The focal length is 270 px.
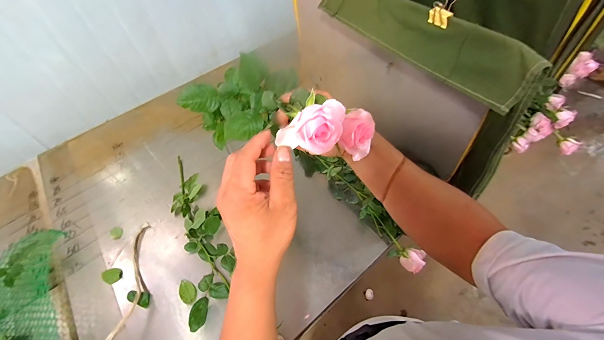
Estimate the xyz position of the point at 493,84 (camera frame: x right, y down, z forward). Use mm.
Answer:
(276, -124, 389)

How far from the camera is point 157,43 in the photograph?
3.559ft

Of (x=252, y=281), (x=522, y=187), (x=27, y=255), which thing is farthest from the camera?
(x=522, y=187)

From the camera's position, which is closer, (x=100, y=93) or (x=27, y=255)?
(x=27, y=255)

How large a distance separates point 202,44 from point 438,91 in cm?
107.1

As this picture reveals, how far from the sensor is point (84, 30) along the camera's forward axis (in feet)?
3.015

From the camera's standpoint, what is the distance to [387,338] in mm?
339

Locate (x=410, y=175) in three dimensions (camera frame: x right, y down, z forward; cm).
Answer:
(14.0, 0.7, 34.7)

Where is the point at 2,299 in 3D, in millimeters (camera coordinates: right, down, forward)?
(-674, 292, 607)

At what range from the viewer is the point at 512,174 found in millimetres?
1573

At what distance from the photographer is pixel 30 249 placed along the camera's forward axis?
65.8 centimetres

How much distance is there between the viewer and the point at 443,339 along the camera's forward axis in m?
0.299

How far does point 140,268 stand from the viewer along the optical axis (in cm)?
63.5

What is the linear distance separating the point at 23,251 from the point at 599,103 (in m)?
3.165

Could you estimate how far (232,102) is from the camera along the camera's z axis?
435mm

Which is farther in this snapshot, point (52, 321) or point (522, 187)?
point (522, 187)

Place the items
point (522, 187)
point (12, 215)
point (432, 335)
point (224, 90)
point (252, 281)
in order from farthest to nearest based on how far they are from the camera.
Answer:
point (522, 187), point (12, 215), point (224, 90), point (432, 335), point (252, 281)

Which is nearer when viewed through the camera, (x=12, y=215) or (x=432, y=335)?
(x=432, y=335)

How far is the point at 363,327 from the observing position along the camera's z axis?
0.402 metres

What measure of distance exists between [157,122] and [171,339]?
2.244ft

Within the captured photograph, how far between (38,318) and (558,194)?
219.2 centimetres

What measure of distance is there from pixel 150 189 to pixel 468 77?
80.1 cm

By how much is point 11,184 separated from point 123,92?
0.473m
